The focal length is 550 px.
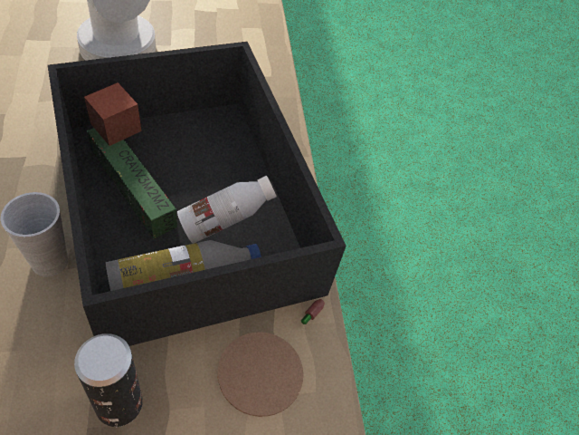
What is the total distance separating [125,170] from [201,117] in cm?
19.6

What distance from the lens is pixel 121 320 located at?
2.011ft

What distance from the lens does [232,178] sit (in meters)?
0.846

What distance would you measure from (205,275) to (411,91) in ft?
6.321

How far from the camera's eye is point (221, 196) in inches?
27.12

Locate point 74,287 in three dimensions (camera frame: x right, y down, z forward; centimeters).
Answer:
(-27.9, 9.1, 70.6)

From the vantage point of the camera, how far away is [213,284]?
61.8 centimetres

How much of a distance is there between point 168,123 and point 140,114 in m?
0.047

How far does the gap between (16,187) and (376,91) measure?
1.765 m

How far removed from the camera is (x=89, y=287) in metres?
0.577

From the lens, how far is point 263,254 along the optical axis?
771mm

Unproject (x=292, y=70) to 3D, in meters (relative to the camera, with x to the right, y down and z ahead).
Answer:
(0.006, -0.273, 1.028)

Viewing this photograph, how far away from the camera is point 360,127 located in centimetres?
216.8

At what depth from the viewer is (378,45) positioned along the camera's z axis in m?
2.509

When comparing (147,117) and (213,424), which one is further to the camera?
(147,117)

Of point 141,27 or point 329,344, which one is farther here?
point 141,27

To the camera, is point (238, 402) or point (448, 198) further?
point (448, 198)
